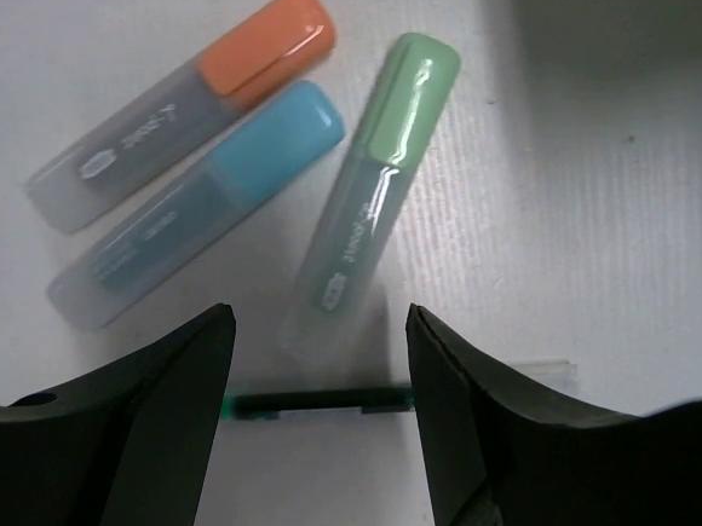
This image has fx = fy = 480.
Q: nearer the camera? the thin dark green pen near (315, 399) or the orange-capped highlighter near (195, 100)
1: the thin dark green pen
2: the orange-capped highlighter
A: 2: the orange-capped highlighter
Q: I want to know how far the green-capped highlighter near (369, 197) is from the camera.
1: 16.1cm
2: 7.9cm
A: 1: 16.1cm
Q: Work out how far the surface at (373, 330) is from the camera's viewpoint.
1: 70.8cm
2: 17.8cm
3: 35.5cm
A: 2: 17.8cm
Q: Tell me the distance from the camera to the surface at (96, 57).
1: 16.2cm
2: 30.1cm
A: 1: 16.2cm
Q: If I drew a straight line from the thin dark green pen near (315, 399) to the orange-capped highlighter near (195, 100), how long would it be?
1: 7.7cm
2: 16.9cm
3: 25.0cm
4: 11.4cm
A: 4: 11.4cm
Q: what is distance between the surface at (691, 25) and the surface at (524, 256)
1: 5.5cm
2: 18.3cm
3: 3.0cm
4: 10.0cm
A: 4: 10.0cm
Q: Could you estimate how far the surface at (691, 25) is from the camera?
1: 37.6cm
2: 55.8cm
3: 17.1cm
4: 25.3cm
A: 3: 17.1cm
